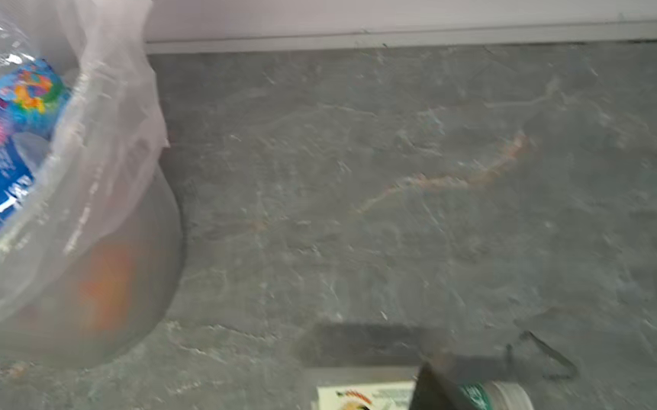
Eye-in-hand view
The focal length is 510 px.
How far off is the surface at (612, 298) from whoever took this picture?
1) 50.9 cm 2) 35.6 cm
1)
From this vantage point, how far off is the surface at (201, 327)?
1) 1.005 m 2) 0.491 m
2)
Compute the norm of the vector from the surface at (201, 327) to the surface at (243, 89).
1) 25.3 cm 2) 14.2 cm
1)
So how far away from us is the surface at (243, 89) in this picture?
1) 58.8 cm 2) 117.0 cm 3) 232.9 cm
1)
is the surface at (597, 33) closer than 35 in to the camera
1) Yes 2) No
1)
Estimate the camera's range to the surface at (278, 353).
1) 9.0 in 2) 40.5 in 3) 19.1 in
3)
